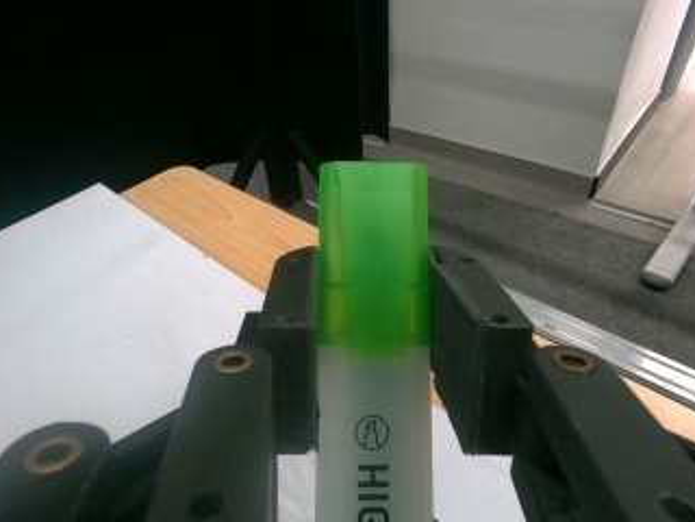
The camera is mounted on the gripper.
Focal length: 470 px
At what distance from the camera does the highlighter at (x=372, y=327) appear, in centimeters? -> About 8.9 centimeters.
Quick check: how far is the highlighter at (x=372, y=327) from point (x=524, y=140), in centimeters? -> Roughly 163.6 centimeters in a straight line.
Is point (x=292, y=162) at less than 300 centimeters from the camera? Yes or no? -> Yes
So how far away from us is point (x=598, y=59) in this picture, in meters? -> I'd say 1.303 meters.
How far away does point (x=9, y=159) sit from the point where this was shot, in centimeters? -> The depth is 82.5 centimeters.
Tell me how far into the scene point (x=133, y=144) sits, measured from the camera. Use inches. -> About 40.7 inches from the camera.
